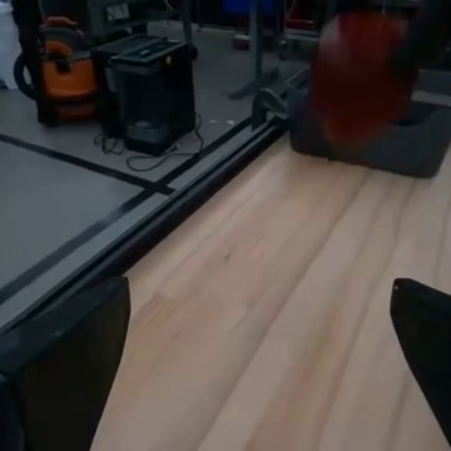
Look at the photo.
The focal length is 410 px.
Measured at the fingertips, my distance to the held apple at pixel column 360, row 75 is 20 cm.
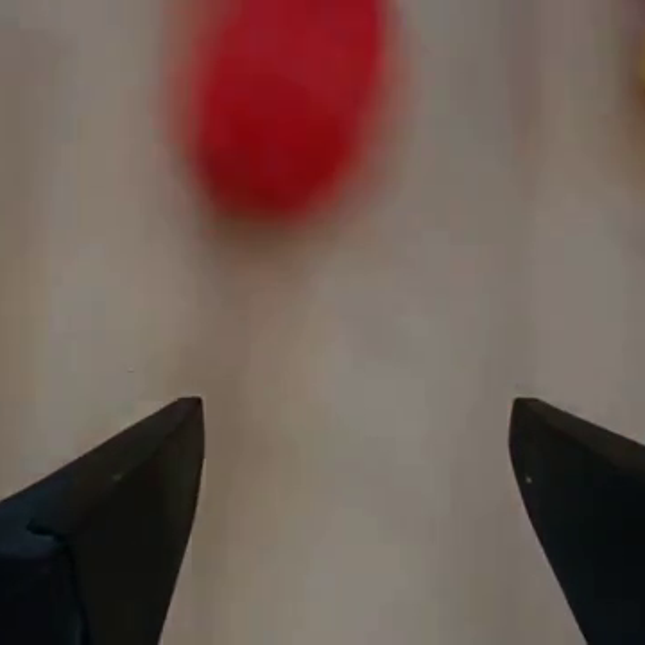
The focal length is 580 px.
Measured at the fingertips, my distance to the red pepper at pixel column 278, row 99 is 10 cm.
